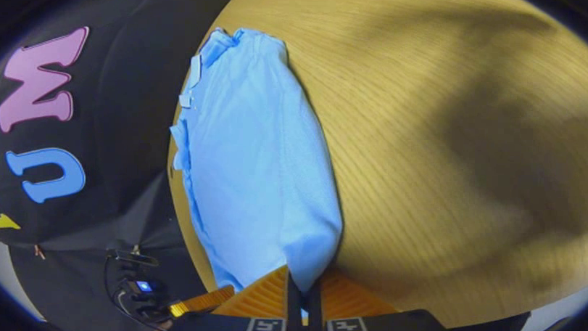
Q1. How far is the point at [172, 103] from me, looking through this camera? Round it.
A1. Maybe 63 centimetres.

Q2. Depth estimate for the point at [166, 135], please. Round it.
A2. Around 73 centimetres.

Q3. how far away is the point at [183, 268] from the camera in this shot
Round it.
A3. The depth is 94 centimetres.

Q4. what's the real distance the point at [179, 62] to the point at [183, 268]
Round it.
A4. That's roughly 109 centimetres.

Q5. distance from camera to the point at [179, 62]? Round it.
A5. I'd say 51 centimetres.

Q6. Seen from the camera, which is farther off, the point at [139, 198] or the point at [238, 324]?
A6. The point at [139, 198] is the farther one.

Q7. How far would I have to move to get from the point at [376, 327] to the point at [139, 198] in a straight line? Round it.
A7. ~99 centimetres

